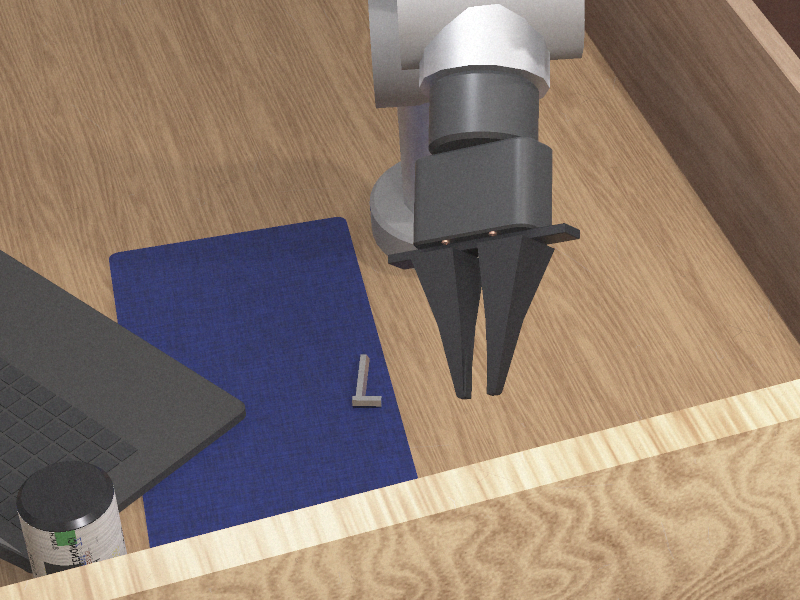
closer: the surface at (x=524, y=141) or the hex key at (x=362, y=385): surface at (x=524, y=141)
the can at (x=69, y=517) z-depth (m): 1.5
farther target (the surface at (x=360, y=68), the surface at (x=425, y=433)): surface at (x=360, y=68)
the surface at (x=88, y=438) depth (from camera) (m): 1.7
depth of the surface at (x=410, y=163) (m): 1.8
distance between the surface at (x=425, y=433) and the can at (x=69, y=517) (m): 0.3
